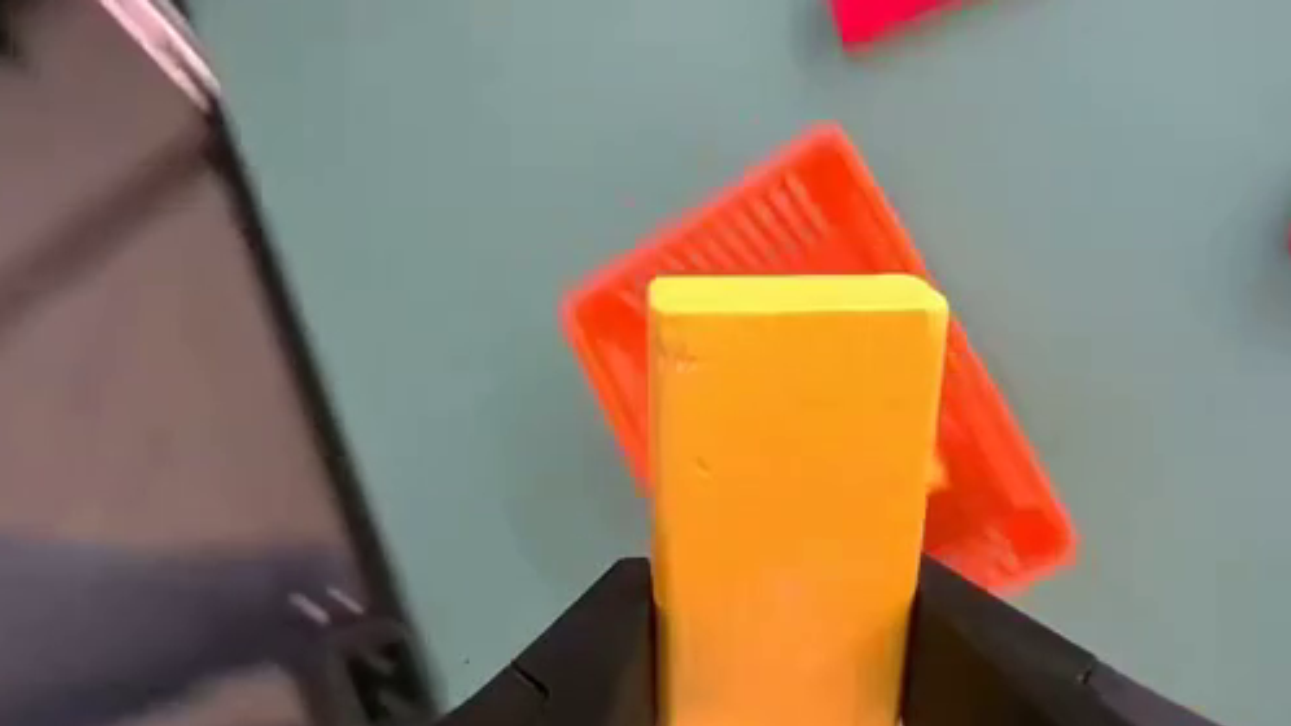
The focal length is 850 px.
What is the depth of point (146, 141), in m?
0.435
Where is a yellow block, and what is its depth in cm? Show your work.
Position in the image: (797, 372)
Endpoints: (655, 538), (922, 534)
Size in pixels = sqrt((922 - 655)^2 + (538 - 534)^2) = 267 px
Real size ≈ 2.8 cm
Depth = focal length * real size / size in pixels = 850 * 2.8 / 267 = 8.9 cm
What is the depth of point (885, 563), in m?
0.089
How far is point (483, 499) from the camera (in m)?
0.368
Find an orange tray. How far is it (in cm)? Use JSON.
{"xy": [802, 221], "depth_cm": 29.8}
